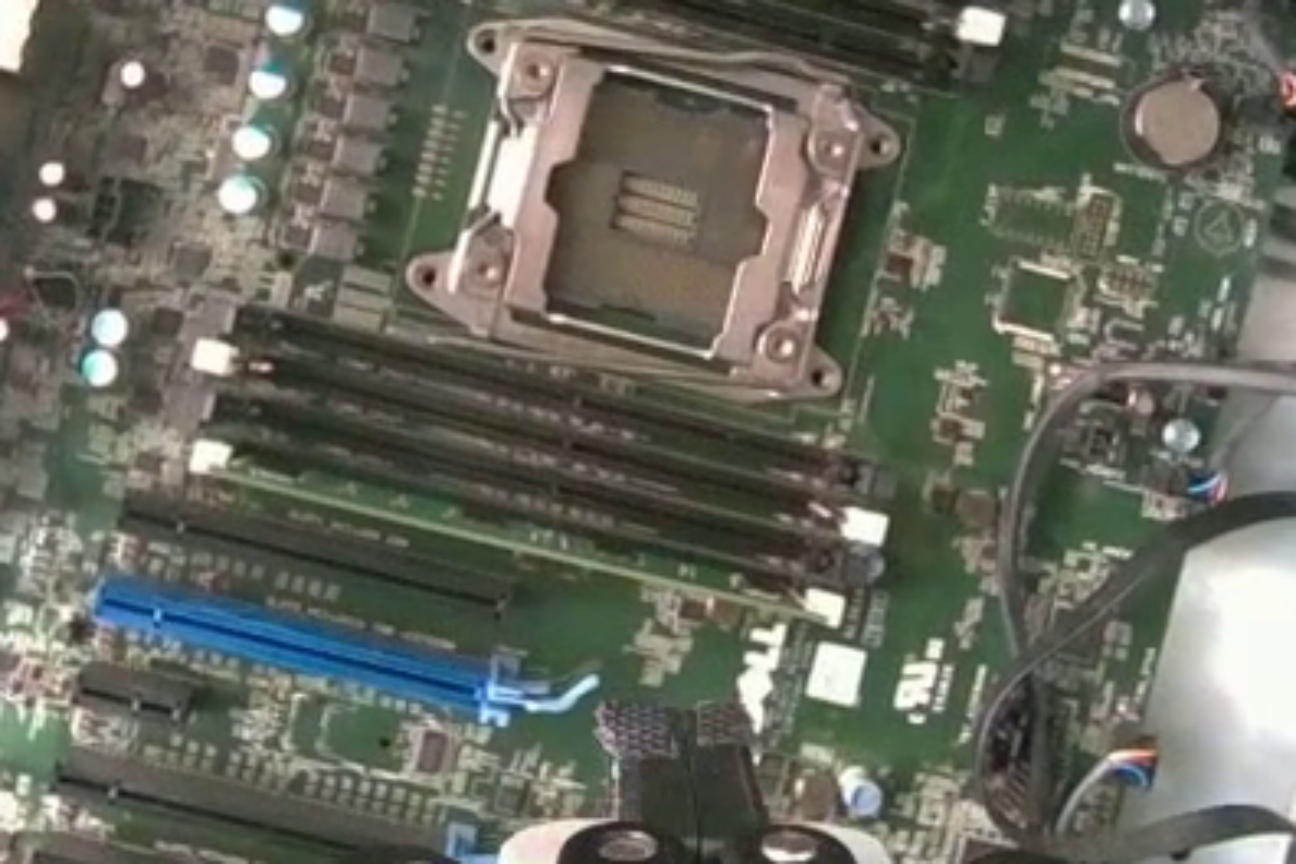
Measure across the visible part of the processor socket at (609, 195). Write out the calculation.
Actual size ~ 8.4 cm
Edge pixels: (484, 165), (834, 250)
Size in pixels = sqrt((834 - 484)**2 + (250 - 165)**2) = 360 px
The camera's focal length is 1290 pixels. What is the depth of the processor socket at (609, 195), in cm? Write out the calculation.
Distance from the camera = focal length * actual size / size in pixels = 1290 * 8.4 / 360 = 30.1 cm
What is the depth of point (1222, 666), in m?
0.325
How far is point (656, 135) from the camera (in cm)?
30.2
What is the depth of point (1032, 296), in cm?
30.8
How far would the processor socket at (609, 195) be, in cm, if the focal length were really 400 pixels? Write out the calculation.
Distance from the camera = focal length * actual size / size in pixels = 400 * 8.4 / 360 = 9.3 cm
